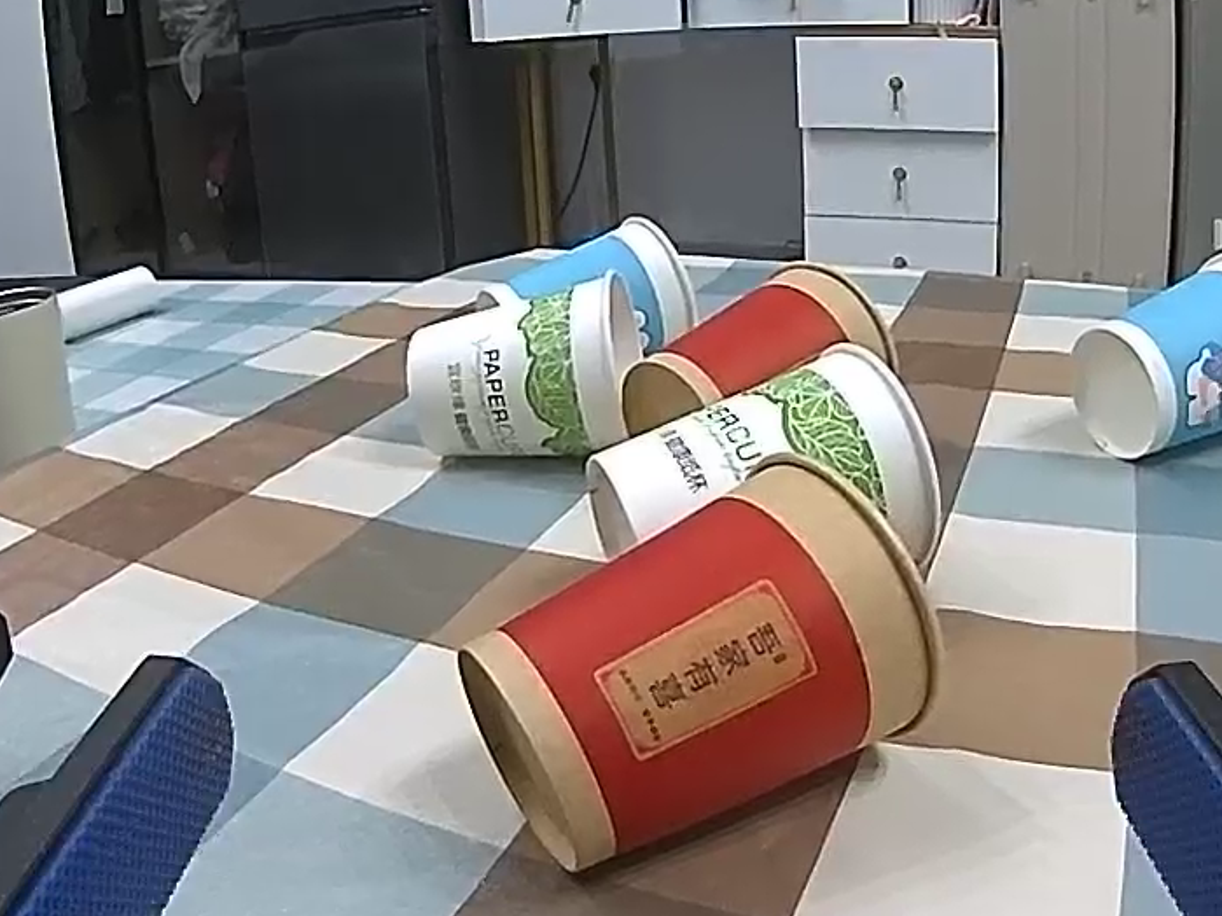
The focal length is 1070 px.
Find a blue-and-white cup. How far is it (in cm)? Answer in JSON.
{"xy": [1210, 357], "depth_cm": 38.7}
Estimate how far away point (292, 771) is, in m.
0.253
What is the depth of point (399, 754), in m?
0.260
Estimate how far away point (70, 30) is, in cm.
291.6
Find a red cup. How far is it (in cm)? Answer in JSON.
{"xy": [763, 640], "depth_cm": 21.3}
